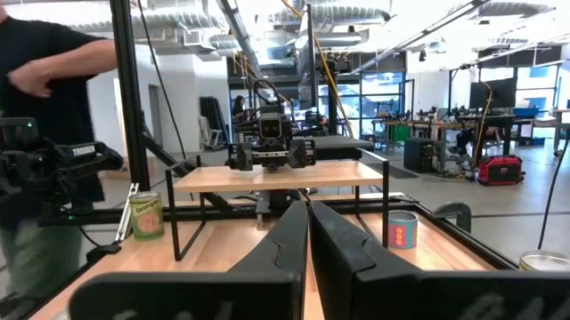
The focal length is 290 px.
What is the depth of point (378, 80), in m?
5.48
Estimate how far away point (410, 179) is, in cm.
455.5
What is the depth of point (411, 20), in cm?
483.6
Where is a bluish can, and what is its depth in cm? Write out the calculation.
Position in the image: (403, 219)
Endpoints: (403, 211), (403, 248)
Apparent size = 248 − 211 = 37 px
Physical size ≈ 7.6 cm
Distance from the camera = focal length × physical size / apparent size = 290 × 7.6 / 37 = 59.6 cm
